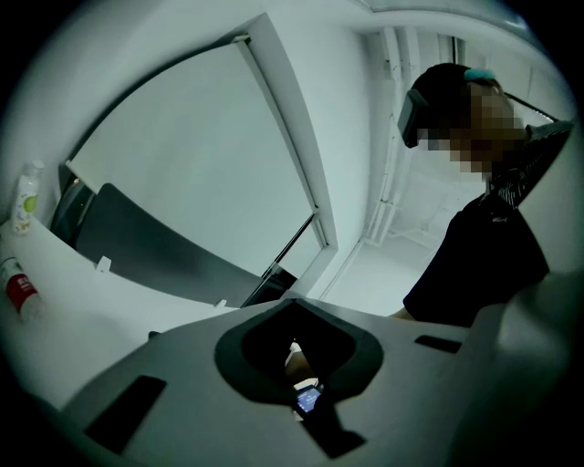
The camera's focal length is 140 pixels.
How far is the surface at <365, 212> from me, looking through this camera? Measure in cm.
219.7 cm.

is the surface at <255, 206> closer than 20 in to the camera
No.

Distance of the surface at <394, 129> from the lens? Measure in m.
About 0.988 m from the camera.

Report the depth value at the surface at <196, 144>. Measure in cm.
It's 38.8 cm away.

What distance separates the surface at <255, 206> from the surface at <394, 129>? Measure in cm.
approx 153.2 cm

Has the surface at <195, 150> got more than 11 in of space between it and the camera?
Yes.

